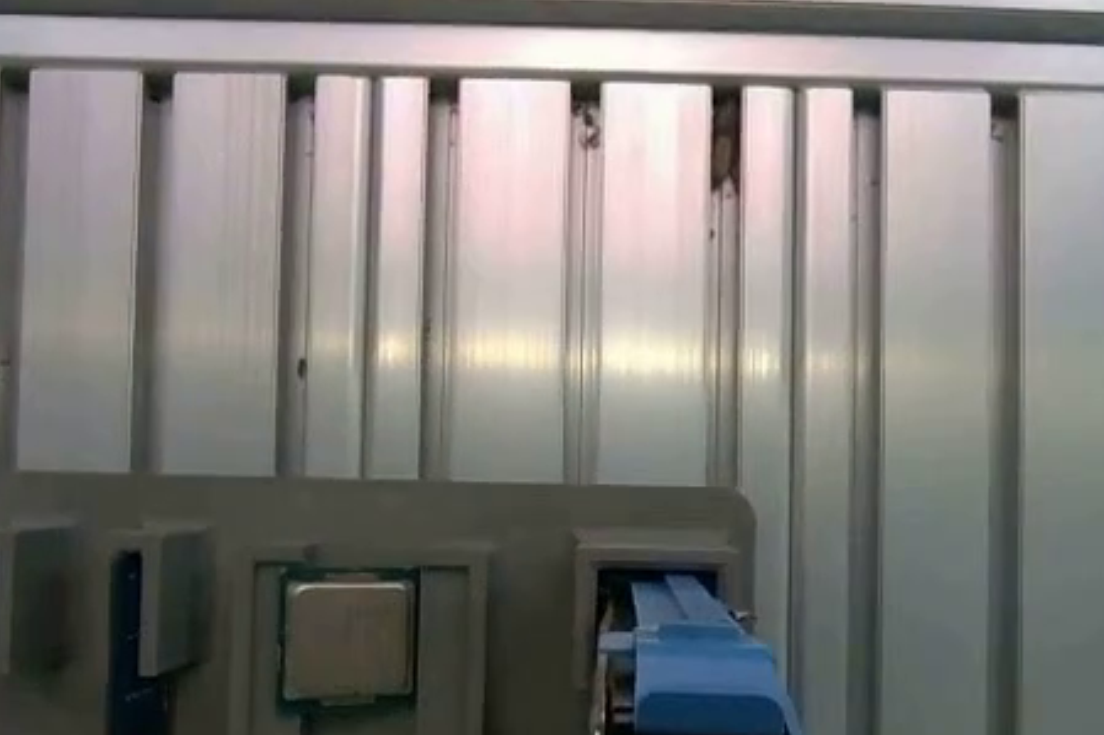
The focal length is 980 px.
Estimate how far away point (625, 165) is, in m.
0.276
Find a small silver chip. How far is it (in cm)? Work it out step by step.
Location: (345, 620)
Edges: (286, 640), (411, 640)
Apparent size = 411 - 286 = 125 px
Real size ~ 3.1 cm
Depth = focal length * real size / apparent size = 980 * 3.1 / 125 = 24.3 cm
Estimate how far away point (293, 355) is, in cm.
27.4
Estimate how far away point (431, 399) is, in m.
0.274
